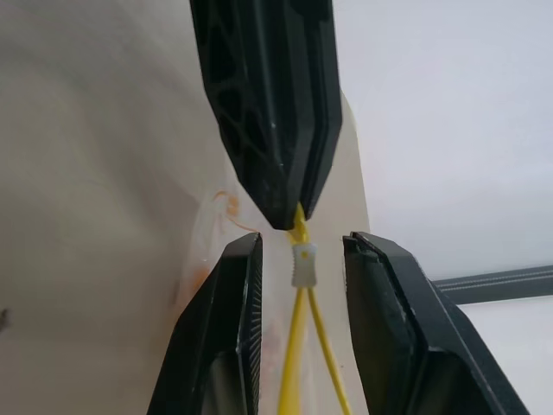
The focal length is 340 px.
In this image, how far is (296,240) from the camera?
0.091m

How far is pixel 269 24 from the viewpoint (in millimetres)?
72

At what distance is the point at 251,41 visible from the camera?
72mm

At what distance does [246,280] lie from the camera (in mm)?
70

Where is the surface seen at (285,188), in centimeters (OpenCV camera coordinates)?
(0.3, -0.5, 8.6)

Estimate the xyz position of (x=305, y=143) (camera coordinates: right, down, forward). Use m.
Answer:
(0.008, -0.015, 0.081)

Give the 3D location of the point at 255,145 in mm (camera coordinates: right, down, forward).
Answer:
(-4, -15, 86)

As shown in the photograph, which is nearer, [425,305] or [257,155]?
[425,305]

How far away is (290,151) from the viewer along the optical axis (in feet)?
0.266

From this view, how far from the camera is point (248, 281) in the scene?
7.0 centimetres

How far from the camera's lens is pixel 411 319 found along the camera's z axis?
2.38 inches

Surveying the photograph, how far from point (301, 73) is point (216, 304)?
0.169 feet

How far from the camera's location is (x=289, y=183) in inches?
3.37

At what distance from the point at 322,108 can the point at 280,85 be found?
1.1cm

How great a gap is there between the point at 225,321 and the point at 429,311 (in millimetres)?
37

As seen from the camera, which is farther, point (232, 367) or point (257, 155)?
point (257, 155)

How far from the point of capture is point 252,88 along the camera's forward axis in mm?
75

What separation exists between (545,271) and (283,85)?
90.8 centimetres

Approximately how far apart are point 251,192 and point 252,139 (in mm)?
18
